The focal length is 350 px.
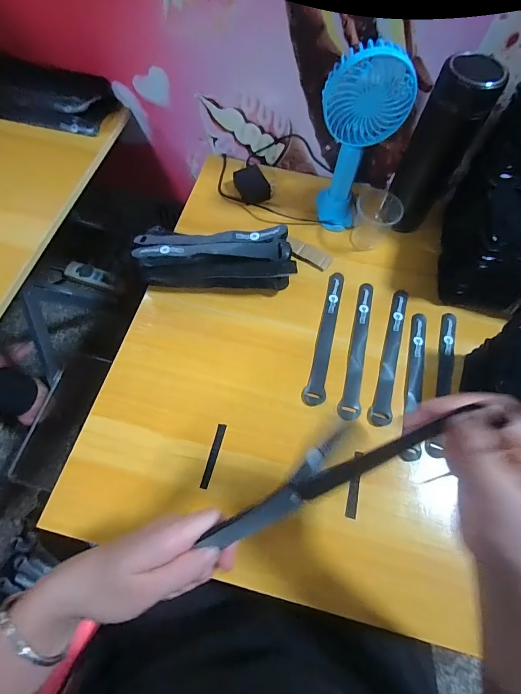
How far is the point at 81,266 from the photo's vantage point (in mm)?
1124

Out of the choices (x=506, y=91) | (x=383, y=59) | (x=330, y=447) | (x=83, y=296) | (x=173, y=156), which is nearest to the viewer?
(x=330, y=447)

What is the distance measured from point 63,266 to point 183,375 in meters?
0.899

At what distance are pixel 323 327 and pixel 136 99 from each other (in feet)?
1.846

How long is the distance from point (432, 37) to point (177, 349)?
1.734 ft

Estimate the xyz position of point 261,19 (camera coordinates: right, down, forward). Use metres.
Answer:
(0.002, -0.455, 0.480)

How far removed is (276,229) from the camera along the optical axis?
17.82 inches

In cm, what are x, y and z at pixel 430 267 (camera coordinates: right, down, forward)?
(26.0, -12.2, 53.0)

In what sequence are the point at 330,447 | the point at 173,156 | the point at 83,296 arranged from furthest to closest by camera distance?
the point at 83,296 > the point at 173,156 > the point at 330,447

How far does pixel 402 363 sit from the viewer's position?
456 millimetres

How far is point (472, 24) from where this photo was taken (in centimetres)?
43.0

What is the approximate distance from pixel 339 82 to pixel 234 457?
1.531ft

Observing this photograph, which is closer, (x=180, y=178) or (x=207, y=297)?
(x=207, y=297)

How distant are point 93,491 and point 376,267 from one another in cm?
48.0

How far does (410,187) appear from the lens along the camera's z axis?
0.507 m

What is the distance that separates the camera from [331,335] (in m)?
0.470

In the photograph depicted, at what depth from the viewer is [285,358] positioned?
0.455 metres

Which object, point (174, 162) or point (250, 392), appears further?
point (174, 162)

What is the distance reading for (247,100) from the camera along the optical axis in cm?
57.3

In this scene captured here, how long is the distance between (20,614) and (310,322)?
402 mm

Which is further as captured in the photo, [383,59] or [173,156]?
[173,156]

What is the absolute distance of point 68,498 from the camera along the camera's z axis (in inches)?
14.69

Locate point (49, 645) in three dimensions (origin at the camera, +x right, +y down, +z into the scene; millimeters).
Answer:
(-149, 211, 244)
